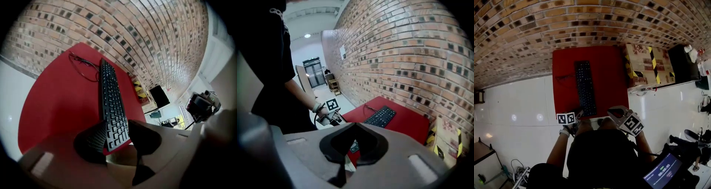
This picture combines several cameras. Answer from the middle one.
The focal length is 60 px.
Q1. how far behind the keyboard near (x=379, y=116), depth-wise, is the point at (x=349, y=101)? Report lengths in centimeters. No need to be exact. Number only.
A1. 167

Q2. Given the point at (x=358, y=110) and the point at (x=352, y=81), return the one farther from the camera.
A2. point at (x=352, y=81)

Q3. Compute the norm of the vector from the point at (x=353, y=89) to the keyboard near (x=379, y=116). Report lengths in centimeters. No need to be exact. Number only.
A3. 102

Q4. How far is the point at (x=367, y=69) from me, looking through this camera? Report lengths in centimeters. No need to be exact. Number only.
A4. 72

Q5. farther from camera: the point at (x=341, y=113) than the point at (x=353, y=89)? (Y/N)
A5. Y

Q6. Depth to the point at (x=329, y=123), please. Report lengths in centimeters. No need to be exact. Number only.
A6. 26

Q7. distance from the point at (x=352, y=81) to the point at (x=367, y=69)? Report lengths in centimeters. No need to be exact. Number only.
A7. 57

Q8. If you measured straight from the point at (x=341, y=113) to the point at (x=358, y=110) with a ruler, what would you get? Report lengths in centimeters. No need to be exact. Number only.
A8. 120

